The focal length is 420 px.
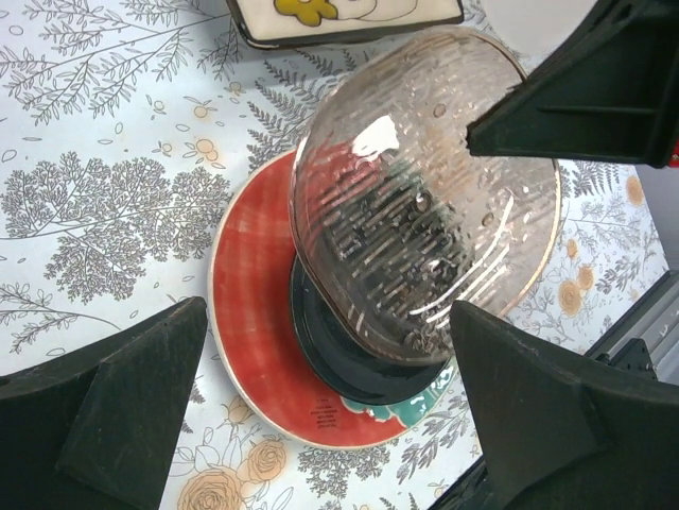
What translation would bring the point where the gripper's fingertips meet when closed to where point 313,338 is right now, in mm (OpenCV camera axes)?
(-10, 31, 109)

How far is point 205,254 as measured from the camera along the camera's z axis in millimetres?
273

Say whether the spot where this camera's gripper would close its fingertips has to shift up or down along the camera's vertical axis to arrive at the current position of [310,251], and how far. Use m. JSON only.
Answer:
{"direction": "up", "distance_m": 0.021}

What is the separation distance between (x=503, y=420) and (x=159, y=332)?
0.092 m

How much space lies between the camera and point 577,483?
7.4 cm

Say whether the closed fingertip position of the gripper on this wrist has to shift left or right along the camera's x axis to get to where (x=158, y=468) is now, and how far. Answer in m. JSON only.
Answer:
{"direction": "left", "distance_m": 0.045}

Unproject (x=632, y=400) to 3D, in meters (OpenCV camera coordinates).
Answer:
(0.046, 0.021, 0.062)

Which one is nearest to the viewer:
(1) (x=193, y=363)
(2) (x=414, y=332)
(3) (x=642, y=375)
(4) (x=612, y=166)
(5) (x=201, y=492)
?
(1) (x=193, y=363)

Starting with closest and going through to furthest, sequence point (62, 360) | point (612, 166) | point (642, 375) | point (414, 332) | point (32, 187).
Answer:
1. point (62, 360)
2. point (414, 332)
3. point (32, 187)
4. point (642, 375)
5. point (612, 166)

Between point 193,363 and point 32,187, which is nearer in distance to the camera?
point 193,363

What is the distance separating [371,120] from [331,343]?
14.7 centimetres

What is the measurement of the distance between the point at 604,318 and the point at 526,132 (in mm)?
382

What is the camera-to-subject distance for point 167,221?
0.865 ft

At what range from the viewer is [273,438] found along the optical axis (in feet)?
0.919

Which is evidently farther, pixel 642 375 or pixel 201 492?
pixel 642 375

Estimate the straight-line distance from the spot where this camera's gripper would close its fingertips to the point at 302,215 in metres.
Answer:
0.039

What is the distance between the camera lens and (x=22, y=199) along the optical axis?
0.749 feet

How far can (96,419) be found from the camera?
0.081m

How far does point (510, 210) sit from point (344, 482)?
223 mm

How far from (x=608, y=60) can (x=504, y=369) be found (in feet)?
0.538

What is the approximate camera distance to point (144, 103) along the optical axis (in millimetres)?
265

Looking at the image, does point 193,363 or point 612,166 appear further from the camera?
point 612,166

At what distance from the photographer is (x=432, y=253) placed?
20.2 centimetres

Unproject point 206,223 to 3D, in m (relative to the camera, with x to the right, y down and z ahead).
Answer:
(-0.083, -0.023, 0.275)

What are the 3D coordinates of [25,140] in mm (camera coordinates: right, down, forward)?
(-172, -67, 232)

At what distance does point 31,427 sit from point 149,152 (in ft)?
0.758

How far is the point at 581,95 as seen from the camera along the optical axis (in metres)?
0.193
